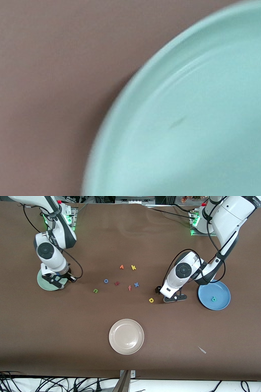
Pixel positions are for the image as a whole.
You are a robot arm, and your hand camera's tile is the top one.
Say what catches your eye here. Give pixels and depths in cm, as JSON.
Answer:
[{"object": "green plate", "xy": [214, 157], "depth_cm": 21.5}]

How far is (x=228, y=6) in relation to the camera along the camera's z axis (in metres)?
0.220

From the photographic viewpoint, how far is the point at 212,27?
0.197 m

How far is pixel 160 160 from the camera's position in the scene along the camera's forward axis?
0.207 meters

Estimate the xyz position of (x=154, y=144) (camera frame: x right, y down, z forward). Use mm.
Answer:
(12, 24, 206)

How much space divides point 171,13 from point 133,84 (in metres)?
0.052

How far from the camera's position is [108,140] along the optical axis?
0.186 metres

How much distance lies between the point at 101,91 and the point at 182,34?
4.9cm

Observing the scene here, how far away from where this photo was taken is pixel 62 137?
0.661ft

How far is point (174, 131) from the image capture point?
0.684 ft

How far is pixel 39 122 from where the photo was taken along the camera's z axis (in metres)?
0.199

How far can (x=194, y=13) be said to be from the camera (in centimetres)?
21.6

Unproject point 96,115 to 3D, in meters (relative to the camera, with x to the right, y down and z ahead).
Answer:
(-0.018, 0.009, 0.205)
